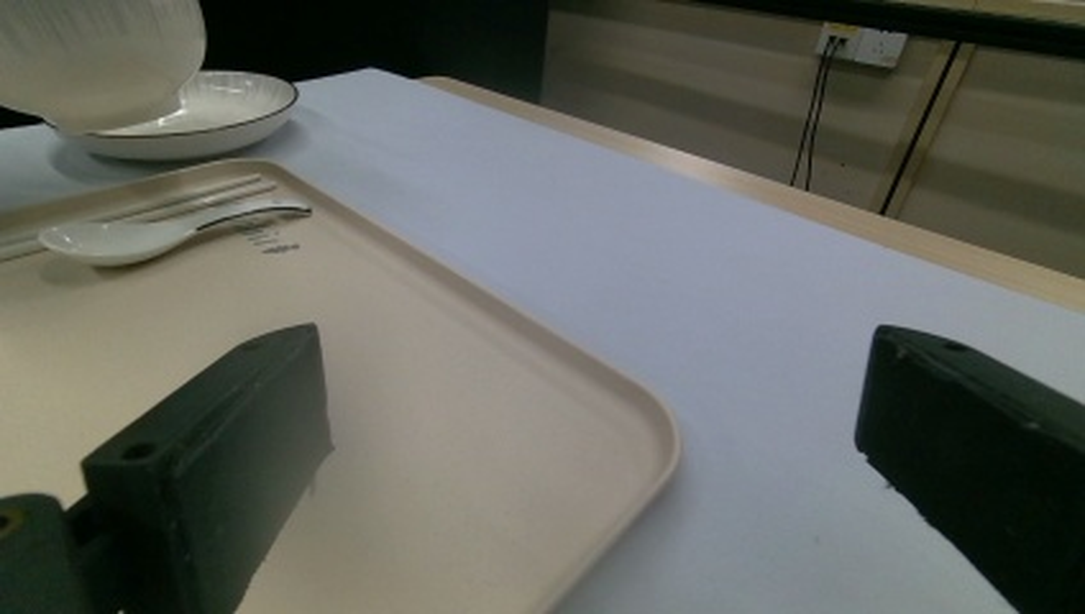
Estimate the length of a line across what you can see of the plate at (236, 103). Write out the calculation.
Physical size ≈ 16.4 cm
Edges: (89, 153), (293, 85)
Apparent size = √((293 - 89)² + (153 - 85)²) = 215 px
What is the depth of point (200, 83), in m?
0.512
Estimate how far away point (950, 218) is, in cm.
128.6
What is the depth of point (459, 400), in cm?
23.2
